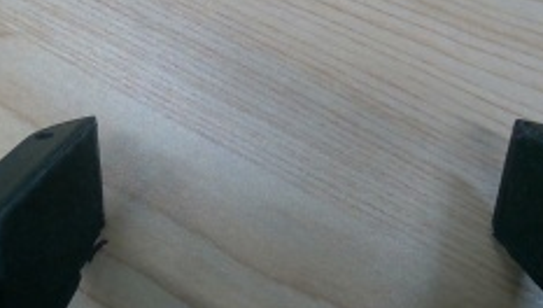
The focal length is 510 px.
viewer distance to point x=462, y=281	9.9 cm.
point x=467, y=115 to point x=71, y=54 straight line	9.2 cm.
camera-to-point x=213, y=33 distance	12.1 cm.
point x=71, y=54 distance from viewpoint	11.7 cm.
